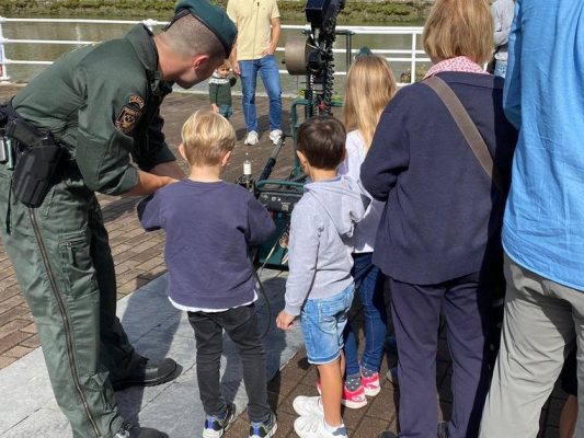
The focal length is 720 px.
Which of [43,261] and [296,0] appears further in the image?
[296,0]

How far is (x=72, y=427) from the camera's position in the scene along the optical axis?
9.10 feet

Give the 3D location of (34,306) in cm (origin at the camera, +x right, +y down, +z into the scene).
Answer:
(-95, 32, 268)

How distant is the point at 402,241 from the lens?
95.8 inches

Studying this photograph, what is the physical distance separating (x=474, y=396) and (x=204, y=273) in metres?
1.09

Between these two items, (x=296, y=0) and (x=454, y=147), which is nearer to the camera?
(x=454, y=147)

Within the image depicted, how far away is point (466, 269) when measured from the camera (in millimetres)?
2376

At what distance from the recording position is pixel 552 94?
1784 millimetres

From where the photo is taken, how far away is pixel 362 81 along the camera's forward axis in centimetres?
304

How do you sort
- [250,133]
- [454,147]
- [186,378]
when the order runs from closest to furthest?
[454,147]
[186,378]
[250,133]

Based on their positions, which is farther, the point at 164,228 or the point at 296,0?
the point at 296,0

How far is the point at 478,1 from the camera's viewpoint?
2319 mm

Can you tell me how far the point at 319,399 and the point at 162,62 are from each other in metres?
1.55

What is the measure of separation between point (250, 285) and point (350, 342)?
26.2 inches

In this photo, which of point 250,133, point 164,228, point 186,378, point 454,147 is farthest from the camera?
point 250,133

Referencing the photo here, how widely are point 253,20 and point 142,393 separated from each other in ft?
18.4

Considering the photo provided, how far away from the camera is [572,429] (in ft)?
8.57

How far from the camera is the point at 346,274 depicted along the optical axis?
110 inches

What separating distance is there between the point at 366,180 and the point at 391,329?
1.65 m

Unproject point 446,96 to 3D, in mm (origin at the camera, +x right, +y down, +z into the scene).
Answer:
(498, -393, 2291)

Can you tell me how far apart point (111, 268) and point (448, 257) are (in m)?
1.45

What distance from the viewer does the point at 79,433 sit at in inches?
109

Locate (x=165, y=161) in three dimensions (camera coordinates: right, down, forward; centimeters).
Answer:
(-53, -24, 307)
